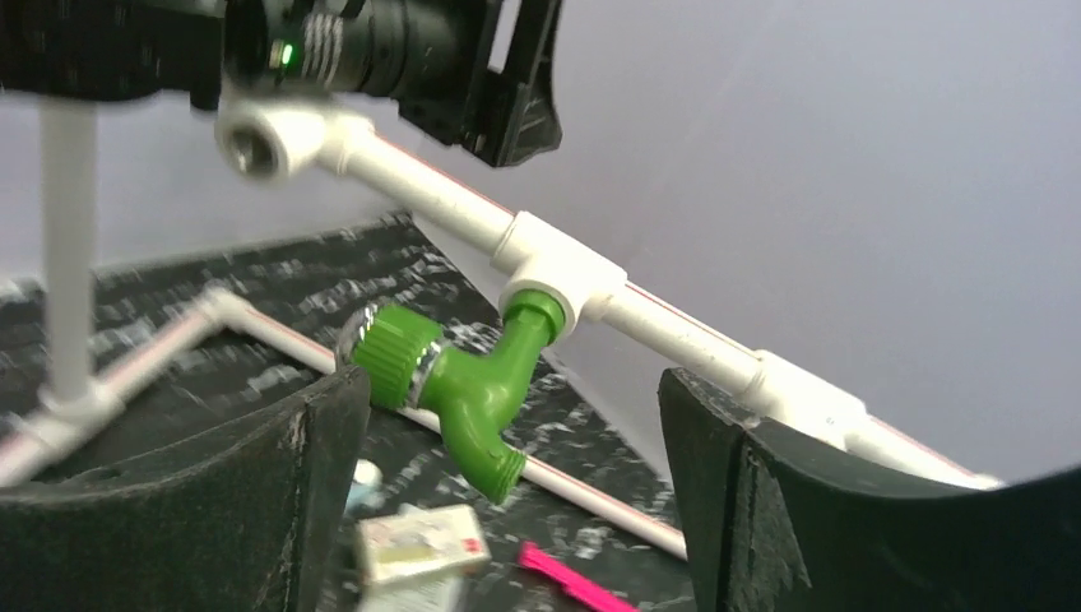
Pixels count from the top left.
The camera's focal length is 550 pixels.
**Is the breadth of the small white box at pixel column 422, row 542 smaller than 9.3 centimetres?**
yep

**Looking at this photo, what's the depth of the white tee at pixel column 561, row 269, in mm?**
approximately 261 millimetres

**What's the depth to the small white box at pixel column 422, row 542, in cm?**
approximately 49.9 centimetres

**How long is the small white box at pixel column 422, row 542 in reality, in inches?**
approximately 4.5 inches

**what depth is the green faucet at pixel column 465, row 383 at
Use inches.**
approximately 8.1 inches

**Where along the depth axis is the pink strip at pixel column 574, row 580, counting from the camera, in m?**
approximately 0.572 metres

